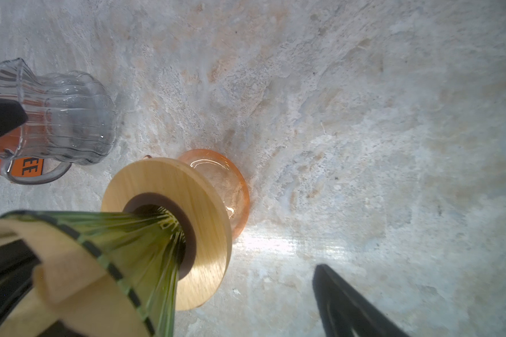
Do you disagree or agree: the gripper isn't to the left of the wooden collar in the wrist camera image.
(a) agree
(b) disagree
=> a
Of the orange carafe and the wooden collar, is the orange carafe the one that isn't nearer the camera?
(a) no
(b) yes
=> b
If the camera moved only as far as the orange carafe is away, would it still fall short of the wooden collar?
(a) no
(b) yes
=> a
Should someone who says the wooden collar appears right of the gripper in the wrist camera view be corrected?
(a) yes
(b) no
=> a
